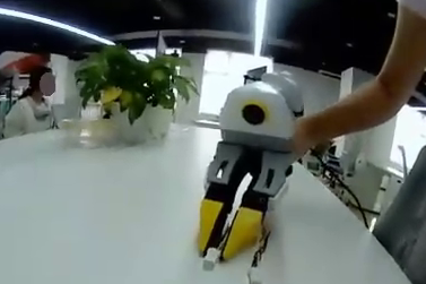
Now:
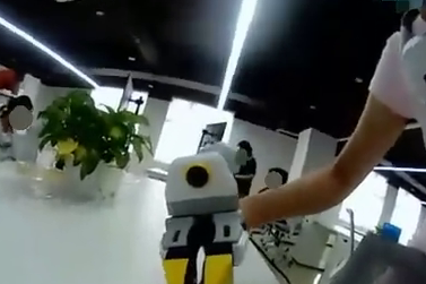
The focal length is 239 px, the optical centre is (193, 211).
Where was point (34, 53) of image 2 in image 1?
[55, 34]
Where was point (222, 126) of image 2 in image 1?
[262, 70]
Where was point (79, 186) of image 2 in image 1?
[128, 131]
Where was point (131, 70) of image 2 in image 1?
[159, 29]
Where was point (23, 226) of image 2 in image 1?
[74, 171]
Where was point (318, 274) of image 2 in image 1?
[374, 217]
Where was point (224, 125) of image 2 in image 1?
[264, 69]
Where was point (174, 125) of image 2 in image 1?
[214, 76]
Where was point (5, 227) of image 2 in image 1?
[55, 175]
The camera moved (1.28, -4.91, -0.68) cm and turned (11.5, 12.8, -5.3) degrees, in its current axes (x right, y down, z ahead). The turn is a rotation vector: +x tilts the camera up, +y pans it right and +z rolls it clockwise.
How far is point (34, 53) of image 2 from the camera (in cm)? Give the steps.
Match in image 1: (55, 34)
Lens distortion: too large to triangulate
Depth by eye ≈ 332.2 cm
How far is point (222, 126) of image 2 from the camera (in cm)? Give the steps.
Match in image 1: (262, 70)
Lens distortion: too large to triangulate
Depth by eye ≈ 290.5 cm
